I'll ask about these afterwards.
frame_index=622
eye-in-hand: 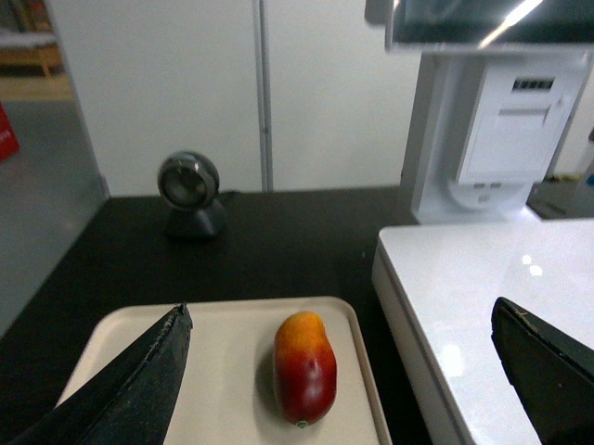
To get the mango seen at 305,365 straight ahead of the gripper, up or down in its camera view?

Nudge it down.

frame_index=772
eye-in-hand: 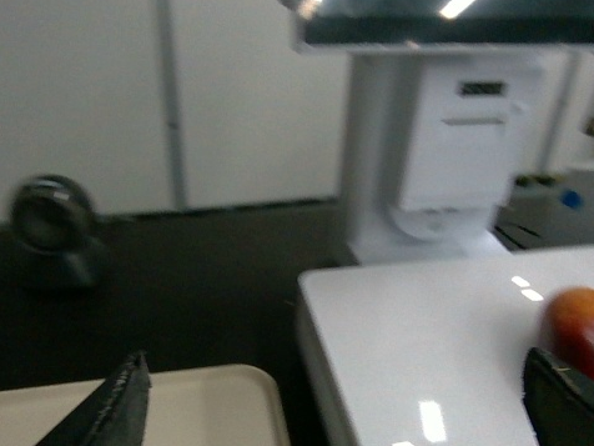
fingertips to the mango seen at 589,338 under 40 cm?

yes

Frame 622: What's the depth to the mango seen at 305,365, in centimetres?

I'd say 33.1 cm.

